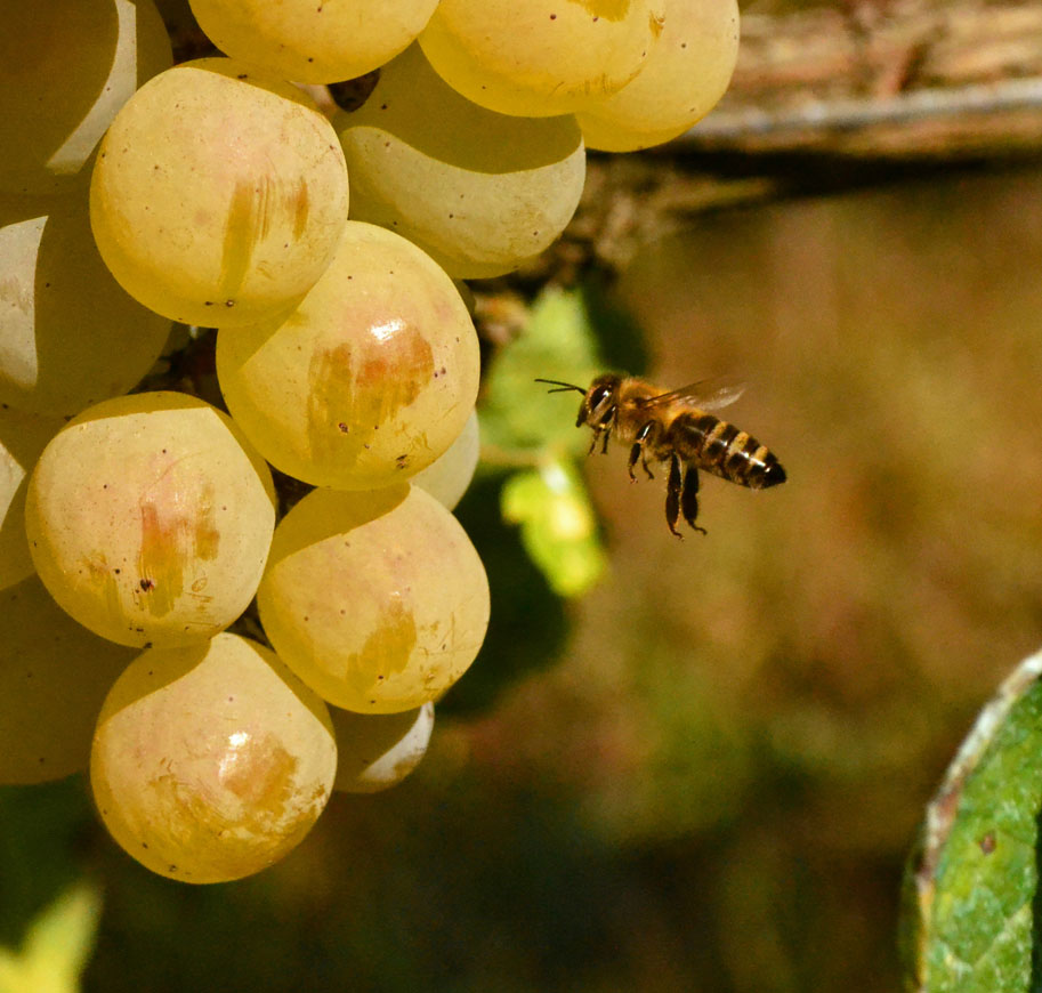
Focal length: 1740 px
How far into the scene is the green leaf near column 544, row 360, counting from the camera?
Close to 6.0 inches.
